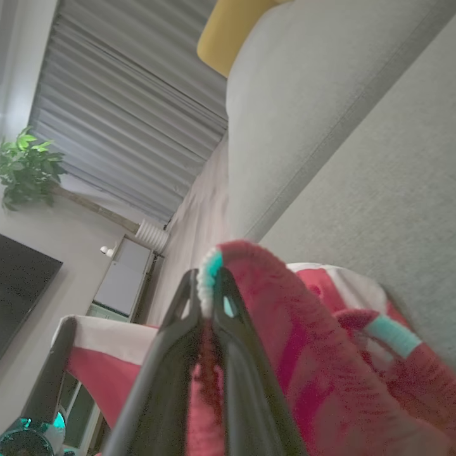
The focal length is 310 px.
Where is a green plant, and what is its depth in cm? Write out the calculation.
Pixel: (27, 168)
Edge pixels: (1, 184), (63, 154)
Apparent span = sqrt((63 - 1)^2 + (184 - 154)^2) = 69 px
True span: about 70.2 cm
Distance from the camera = focal length * true span / apparent span = 310 * 70.2 / 69 = 315.4 cm
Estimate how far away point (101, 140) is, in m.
3.774
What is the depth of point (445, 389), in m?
0.120
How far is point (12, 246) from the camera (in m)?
2.745
